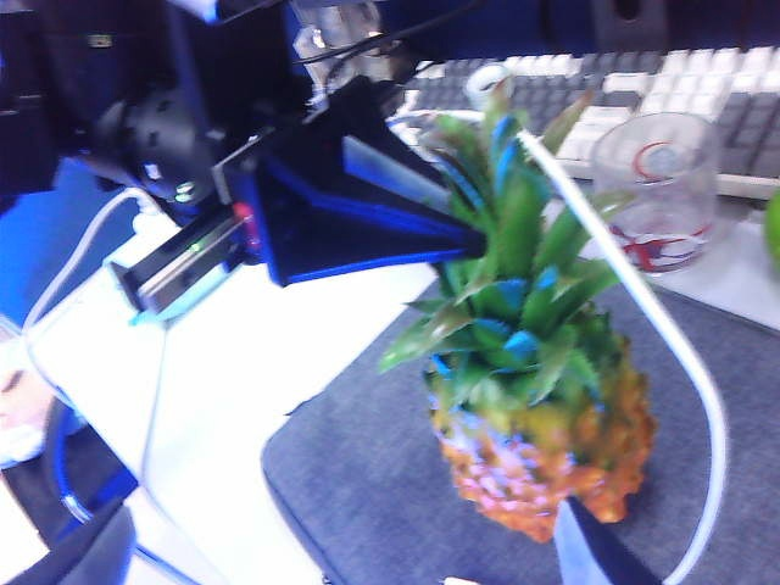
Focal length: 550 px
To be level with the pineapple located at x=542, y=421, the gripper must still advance 104 mm.
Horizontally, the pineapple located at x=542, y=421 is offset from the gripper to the right.
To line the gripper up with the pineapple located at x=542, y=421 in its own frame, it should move 66 mm to the right and 82 mm down.
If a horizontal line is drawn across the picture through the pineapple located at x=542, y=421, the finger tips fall below it.
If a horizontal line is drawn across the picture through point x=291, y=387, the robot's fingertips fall below it.
